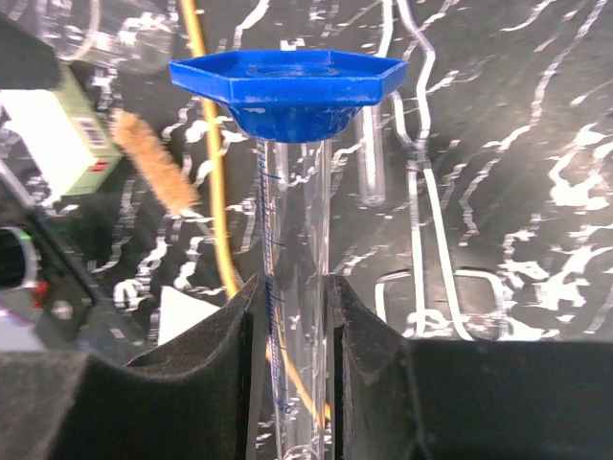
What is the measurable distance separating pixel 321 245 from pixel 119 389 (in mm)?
83

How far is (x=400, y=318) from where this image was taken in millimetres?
266

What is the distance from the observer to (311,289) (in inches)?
4.85

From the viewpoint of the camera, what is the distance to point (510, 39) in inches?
8.54

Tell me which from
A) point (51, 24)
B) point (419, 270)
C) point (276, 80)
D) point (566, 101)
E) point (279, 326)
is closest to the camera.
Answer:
point (276, 80)

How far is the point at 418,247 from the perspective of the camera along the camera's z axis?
25.5 centimetres

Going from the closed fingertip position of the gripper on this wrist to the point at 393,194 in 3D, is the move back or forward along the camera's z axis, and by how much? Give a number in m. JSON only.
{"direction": "forward", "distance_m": 0.109}

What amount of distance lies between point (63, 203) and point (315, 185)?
0.387 m

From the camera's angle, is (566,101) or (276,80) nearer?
(276,80)

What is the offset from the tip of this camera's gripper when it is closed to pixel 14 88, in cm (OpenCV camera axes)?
(-11.1, -7.4, 1.5)

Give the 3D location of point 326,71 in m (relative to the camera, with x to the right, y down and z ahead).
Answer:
(0.005, -0.040, 0.104)

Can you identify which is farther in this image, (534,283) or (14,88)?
(534,283)

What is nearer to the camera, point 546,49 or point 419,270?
point 546,49

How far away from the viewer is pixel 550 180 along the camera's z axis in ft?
0.712

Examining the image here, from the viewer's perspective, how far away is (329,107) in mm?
85

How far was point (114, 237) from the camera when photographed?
0.383 meters

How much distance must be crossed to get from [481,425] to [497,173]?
0.225 metres

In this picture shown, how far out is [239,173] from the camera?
1.013 feet

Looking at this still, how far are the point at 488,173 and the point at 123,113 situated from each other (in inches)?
10.47

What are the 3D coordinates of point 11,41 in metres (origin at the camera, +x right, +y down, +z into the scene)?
(-0.111, -0.071, 0.159)

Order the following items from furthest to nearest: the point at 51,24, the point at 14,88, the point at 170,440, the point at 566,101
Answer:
the point at 51,24 > the point at 566,101 > the point at 14,88 > the point at 170,440

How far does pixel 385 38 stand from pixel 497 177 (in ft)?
0.346

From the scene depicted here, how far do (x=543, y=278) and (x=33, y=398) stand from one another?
0.246 meters

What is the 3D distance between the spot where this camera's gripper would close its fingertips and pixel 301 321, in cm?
2.4

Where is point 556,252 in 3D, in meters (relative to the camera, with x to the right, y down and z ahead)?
(0.136, 0.012, 0.220)

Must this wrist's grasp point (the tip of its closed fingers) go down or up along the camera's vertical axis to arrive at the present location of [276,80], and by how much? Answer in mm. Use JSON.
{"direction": "up", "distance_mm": 48}

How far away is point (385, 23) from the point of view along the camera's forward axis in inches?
9.67
